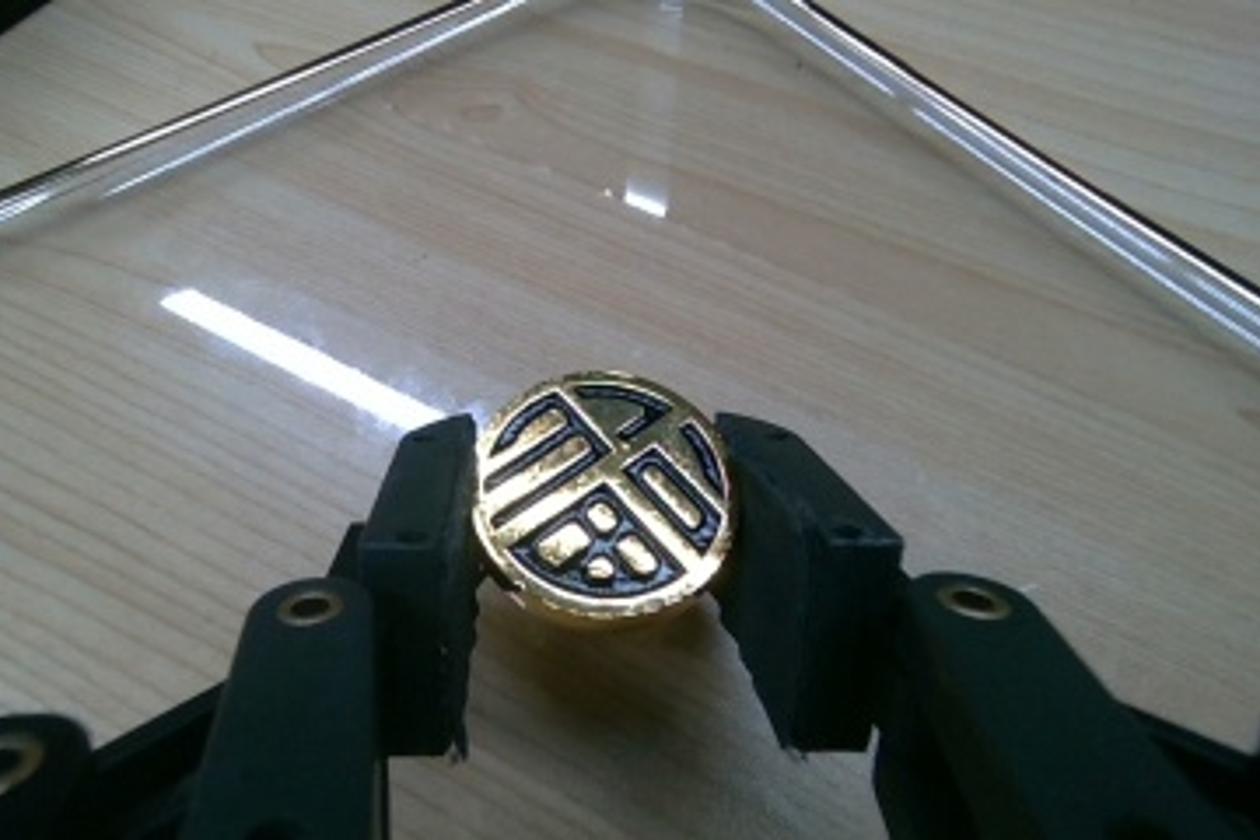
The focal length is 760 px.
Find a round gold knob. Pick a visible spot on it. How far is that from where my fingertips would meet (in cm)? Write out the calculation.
Where the fingertips would meet: at (587, 464), depth ≈ 11.2 cm
Round gold knob: at (603, 512), depth ≈ 7.9 cm
Forward = object depth - fingertip depth = 7.9 - 11.2 = -3.3 cm
Right of the fingertips ≈ -0.1 cm
Down from the fingertips ≈ 0.3 cm
Distance = √(forward² + right² + down²) = √((-3.3)² + (-0.1)² + 0.3²) = 3.3 cm
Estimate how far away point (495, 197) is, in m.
0.159
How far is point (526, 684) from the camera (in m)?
0.110
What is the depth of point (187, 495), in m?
0.124
